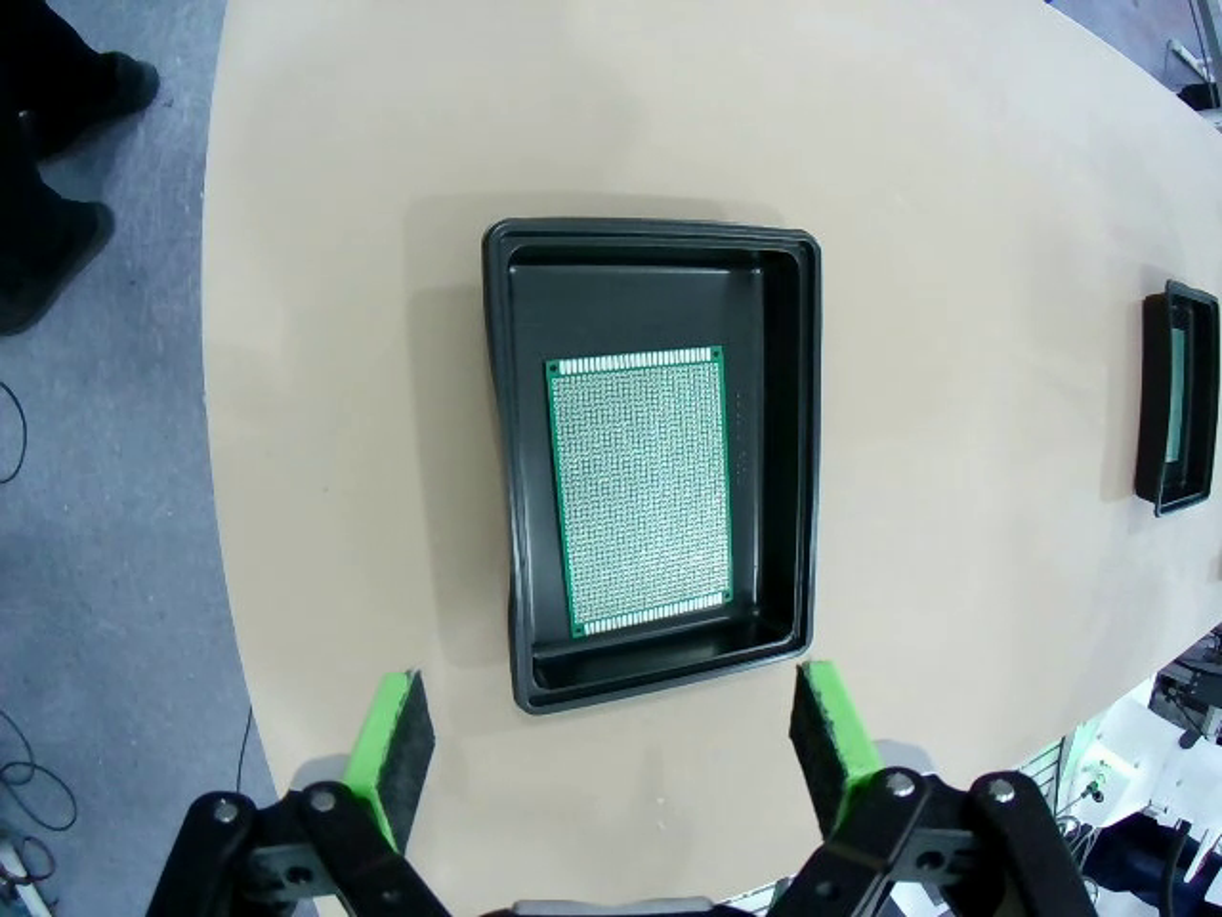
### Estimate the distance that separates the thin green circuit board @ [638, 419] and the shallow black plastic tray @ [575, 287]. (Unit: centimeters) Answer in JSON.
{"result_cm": 6.1}

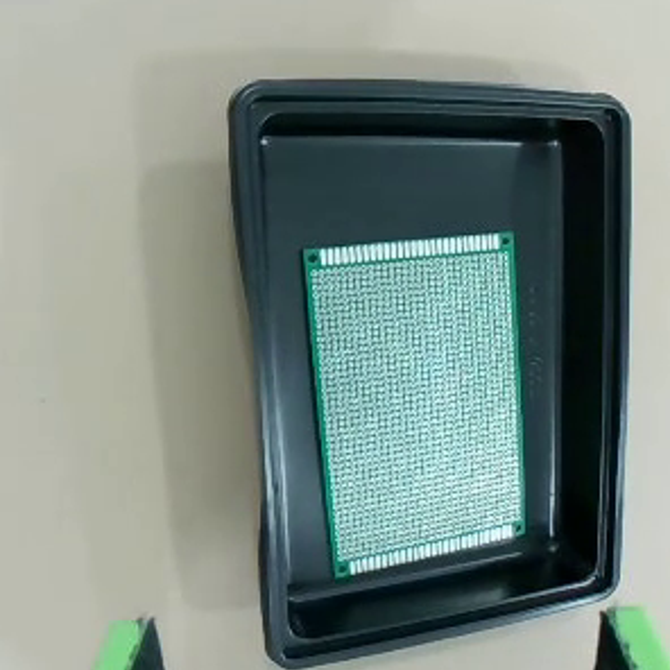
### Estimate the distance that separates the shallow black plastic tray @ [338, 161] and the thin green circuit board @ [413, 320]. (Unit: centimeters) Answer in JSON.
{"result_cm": 6.1}

